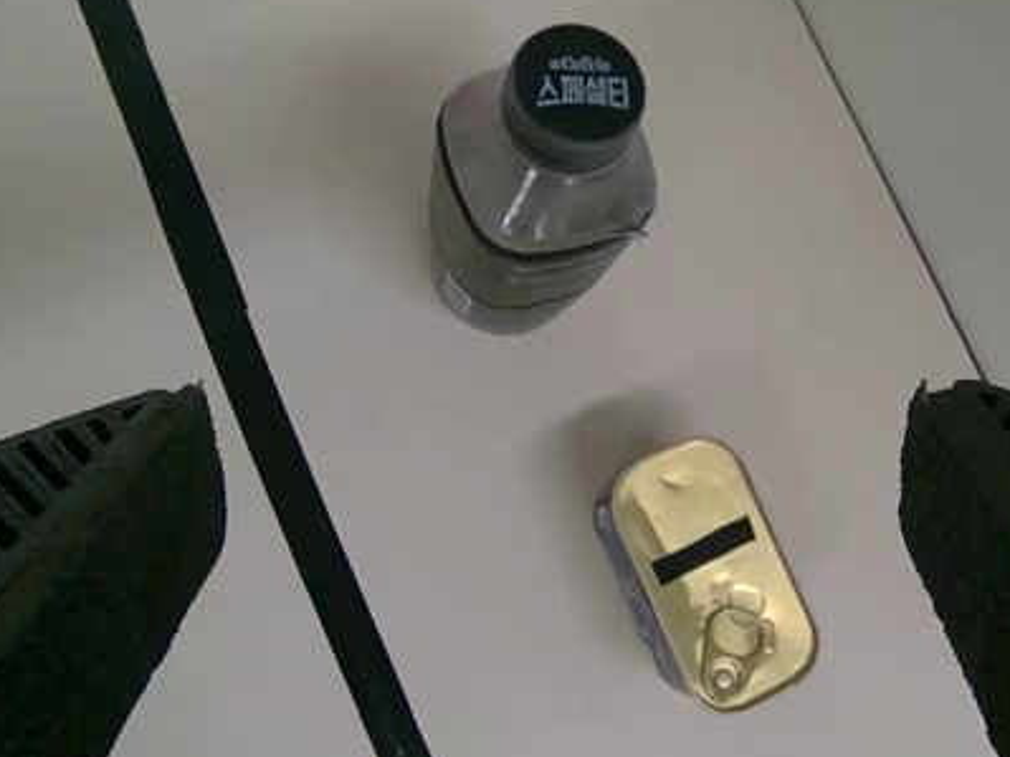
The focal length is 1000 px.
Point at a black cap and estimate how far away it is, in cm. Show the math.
Pixel: (573, 89)
Edges: (540, 161), (604, 34)
Span in the image = √((604 - 540)² + (161 - 34)²) = 142 px
True span ≈ 4.1 cm
Depth = focal length · true span / span in the image = 1000 · 4.1 / 142 = 28.9 cm
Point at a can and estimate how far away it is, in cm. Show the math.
Pixel: (720, 613)
Edges: (649, 455), (759, 700)
Span in the image = √((759 - 649)² + (700 - 455)²) = 269 px
True span ≈ 10.0 cm
Depth = focal length · true span / span in the image = 1000 · 10.0 / 269 = 37.2 cm
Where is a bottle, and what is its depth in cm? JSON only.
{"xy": [545, 173], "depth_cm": 29.6}
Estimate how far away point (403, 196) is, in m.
0.43
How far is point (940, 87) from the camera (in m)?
0.45
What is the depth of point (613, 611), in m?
0.41
